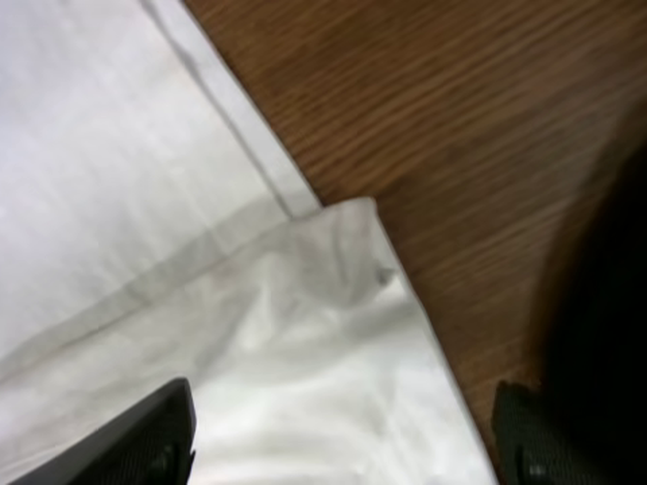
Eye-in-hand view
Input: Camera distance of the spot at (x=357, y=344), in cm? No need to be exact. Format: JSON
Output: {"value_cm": 15}
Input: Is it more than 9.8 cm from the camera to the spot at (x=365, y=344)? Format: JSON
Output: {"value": true}
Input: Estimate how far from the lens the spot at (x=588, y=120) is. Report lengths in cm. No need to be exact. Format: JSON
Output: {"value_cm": 13}
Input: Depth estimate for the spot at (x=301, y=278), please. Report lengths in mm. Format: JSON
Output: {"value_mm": 147}
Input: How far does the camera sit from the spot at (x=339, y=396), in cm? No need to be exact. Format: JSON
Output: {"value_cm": 15}
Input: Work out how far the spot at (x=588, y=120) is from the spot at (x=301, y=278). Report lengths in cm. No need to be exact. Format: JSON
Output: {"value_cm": 10}
